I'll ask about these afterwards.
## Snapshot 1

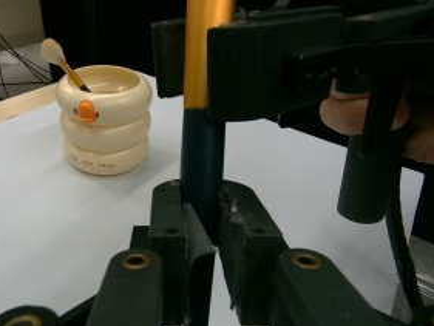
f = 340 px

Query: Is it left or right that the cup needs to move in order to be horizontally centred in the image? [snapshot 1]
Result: Right.
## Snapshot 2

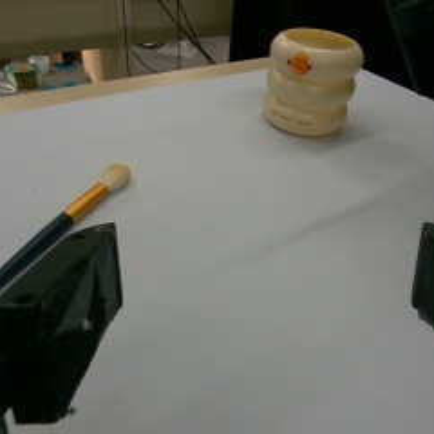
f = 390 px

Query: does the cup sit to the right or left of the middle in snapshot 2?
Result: Right.
